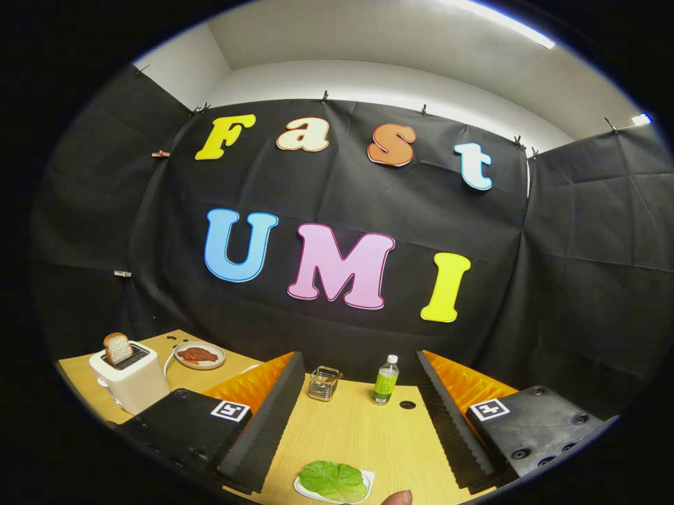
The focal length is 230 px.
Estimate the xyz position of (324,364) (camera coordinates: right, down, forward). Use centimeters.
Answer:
(-5.8, 48.6, 78.0)

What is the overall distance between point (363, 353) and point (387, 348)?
0.095 metres

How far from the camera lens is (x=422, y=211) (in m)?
0.793

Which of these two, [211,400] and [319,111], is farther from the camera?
[319,111]

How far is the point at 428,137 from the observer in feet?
2.651

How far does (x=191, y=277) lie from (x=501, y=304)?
132.0cm

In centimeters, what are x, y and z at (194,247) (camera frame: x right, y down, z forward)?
(-61.4, -2.9, 84.8)

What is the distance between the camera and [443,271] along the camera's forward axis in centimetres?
77.5

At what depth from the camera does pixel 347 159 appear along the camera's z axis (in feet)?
2.714

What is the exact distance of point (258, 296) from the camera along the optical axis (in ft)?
2.670

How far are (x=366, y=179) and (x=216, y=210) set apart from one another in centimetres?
62.0

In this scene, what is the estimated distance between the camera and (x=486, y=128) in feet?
2.647

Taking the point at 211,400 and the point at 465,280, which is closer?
the point at 211,400

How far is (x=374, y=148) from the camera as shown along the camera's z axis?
82.5 centimetres

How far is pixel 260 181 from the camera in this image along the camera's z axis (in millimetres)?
848

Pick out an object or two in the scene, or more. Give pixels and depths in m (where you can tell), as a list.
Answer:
- green bottle [385,380]: 0.543 m
- small wire holder [324,384]
- table [359,427]: 0.427 m
- grey plate [199,355]: 0.621 m
- person [396,497]
- small white tray [368,480]

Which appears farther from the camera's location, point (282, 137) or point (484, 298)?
point (282, 137)

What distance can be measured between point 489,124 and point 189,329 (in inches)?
72.74
